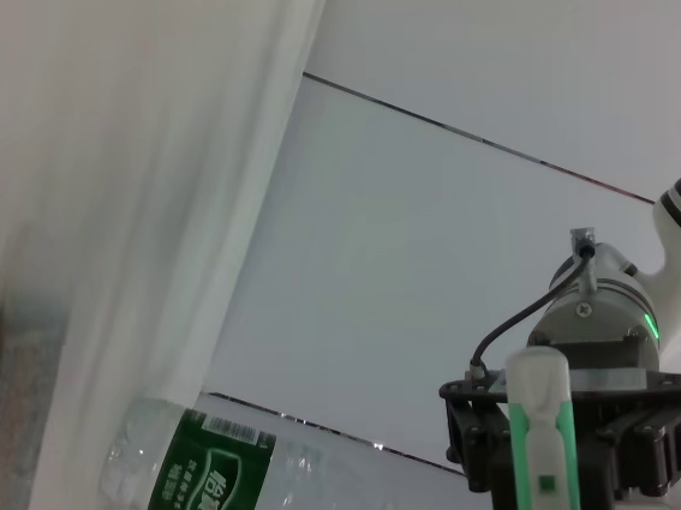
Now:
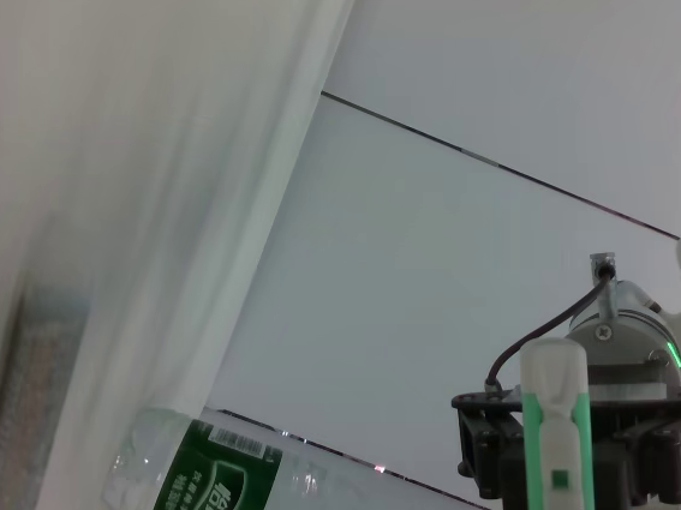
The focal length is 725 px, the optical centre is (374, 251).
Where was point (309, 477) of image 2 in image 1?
[303, 460]
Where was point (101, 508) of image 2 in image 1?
[99, 499]
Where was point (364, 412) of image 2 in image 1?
[359, 391]
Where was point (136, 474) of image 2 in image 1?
[131, 465]
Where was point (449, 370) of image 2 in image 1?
[442, 346]
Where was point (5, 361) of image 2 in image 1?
out of view
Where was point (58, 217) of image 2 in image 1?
[32, 226]
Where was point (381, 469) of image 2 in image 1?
[379, 447]
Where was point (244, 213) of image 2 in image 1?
[228, 201]
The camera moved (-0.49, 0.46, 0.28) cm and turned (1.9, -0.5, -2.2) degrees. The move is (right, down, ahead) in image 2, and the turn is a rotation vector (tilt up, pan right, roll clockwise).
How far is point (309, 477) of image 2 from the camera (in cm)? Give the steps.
Same point in image 1: (303, 460)
Lens distortion: small
Without the rotation = (303, 460) rotated by (-1.9, 0.5, 2.2) degrees = (300, 483)
Shift in x = 300 − 309 = -9 px, too small to triangulate
Depth by eye ≈ 40.2 cm
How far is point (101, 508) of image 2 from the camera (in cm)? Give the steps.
Same point in image 1: (99, 499)
Lens distortion: small
Without the rotation = (99, 499) rotated by (-1.9, 0.5, 2.2) degrees = (93, 515)
Shift in x = 93 − 101 = -8 px, too small to triangulate
Depth by eye ≈ 40.6 cm
